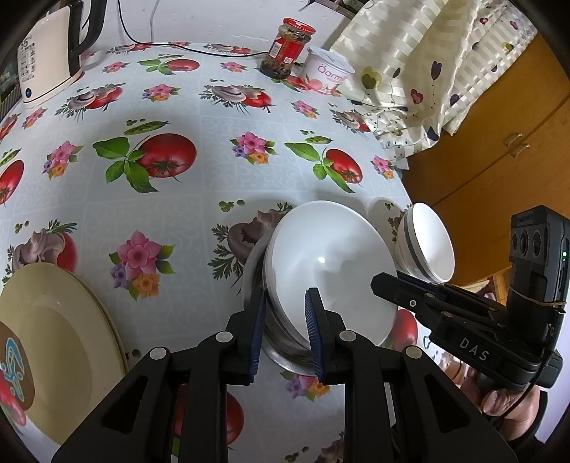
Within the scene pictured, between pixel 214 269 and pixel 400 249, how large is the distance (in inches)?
8.43

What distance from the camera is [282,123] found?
0.29 metres

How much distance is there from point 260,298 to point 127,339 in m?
0.12

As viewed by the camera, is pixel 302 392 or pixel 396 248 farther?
pixel 396 248

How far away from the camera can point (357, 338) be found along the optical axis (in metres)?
0.07

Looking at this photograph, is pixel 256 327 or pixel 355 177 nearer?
pixel 256 327

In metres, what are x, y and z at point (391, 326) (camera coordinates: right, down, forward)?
(0.081, 0.066, 0.140)

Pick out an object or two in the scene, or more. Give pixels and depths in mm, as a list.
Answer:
- white bowl [330,271]: 180 mm
- tablecloth [178,199]: 185 mm

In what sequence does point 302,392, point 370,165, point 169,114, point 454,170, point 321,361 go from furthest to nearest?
point 454,170 → point 370,165 → point 169,114 → point 302,392 → point 321,361

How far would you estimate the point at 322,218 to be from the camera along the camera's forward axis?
0.16 m

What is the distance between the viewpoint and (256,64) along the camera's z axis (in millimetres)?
365

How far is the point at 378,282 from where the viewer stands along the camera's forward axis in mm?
156

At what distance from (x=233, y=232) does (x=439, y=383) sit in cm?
18.6

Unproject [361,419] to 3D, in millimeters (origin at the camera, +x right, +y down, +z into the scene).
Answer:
(20, 47, 40)

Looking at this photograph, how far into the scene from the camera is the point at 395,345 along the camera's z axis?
0.22 meters

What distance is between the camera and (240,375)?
66mm

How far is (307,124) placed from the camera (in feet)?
1.04

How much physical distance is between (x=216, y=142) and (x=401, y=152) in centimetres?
55.4
